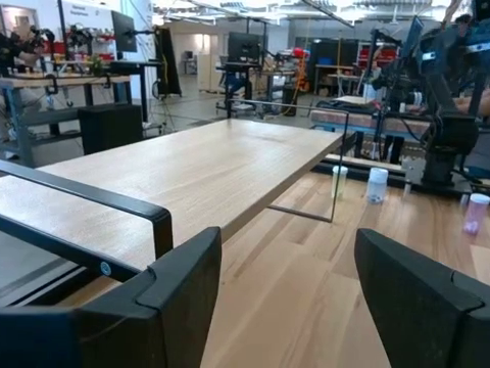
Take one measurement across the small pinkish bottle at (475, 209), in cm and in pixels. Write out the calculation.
True size ≈ 6.4 cm
Endpoints: (468, 232), (481, 194)
Size in the image = sqrt((481 - 468)^2 + (232 - 194)^2) = 40 px
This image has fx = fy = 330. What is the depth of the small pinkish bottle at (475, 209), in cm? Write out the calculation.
Distance = focal length * true size / size in the image = 330 * 6.4 / 40 = 52.8 cm
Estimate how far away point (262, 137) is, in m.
0.437
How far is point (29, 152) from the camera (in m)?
2.932
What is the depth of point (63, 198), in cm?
22.9
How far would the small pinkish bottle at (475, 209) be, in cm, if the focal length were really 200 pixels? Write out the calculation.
Distance = focal length * true size / size in the image = 200 * 6.4 / 40 = 32.0 cm
